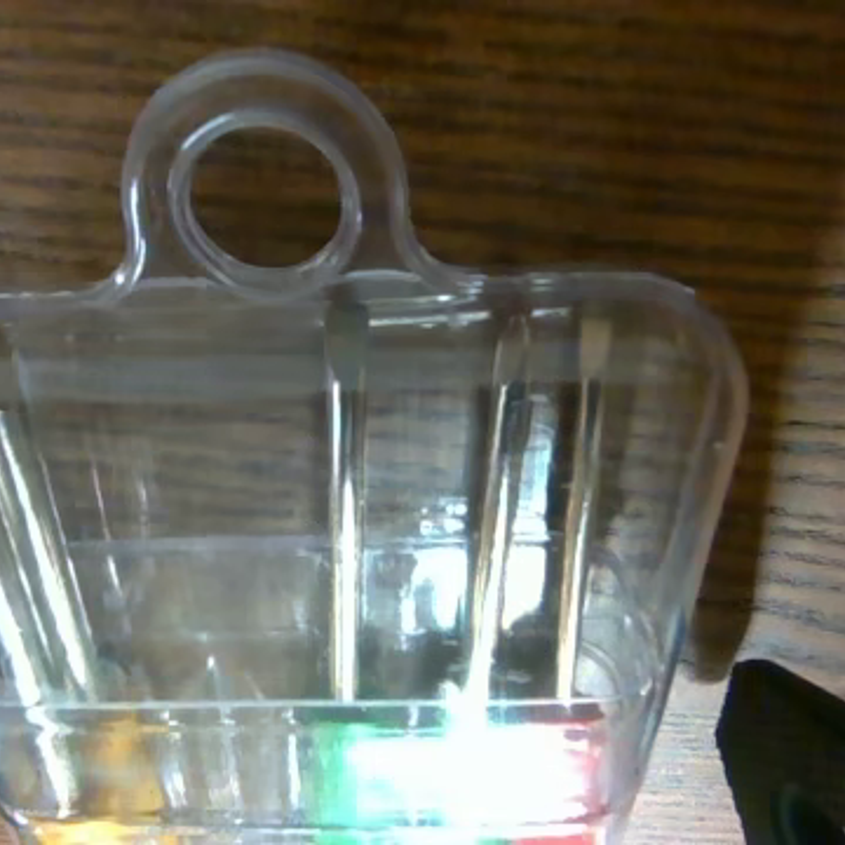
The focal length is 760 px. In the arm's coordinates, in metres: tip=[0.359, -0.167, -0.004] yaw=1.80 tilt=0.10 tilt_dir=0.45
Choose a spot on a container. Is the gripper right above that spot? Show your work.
Container: pixel (287, 508)
Spot straight below the gripper: (348, 699)
Gap right in the image: about -0.007 m
Gap up in the image: about 0.027 m
Image right, in the arm's axes = (cos(yaw), sin(yaw)) = (cos(1.80), sin(1.80)) = (-0.227, 0.974)
Image up, in the arm's axes = (-sin(yaw), cos(yaw)) = (-0.974, -0.227)
Move = gap right * image right + gap up * image up = -0.007 * (-0.227, 0.974) + 0.027 * (-0.974, -0.227) = (-0.025, -0.013) m
Target = tip + move = (0.359, -0.167) + (-0.025, -0.013) = (0.334, -0.180) m
Length of the move = sqrt((-0.025)^2 + (-0.013)^2) = 0.028 m
Lined up (within 0.02 m)? 0.028 >= 0.02, so no
